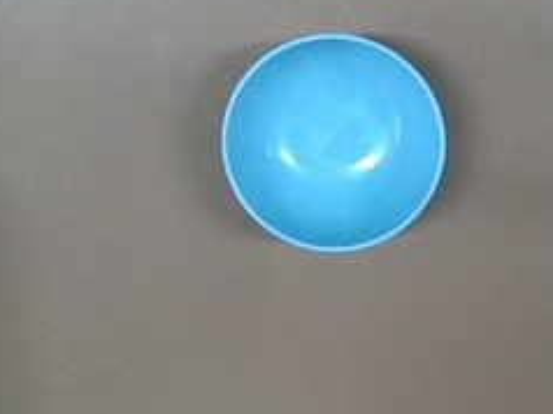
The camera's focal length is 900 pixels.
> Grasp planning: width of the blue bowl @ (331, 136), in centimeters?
Approx. 13.8 cm
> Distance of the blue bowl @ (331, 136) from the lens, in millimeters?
Approx. 592 mm
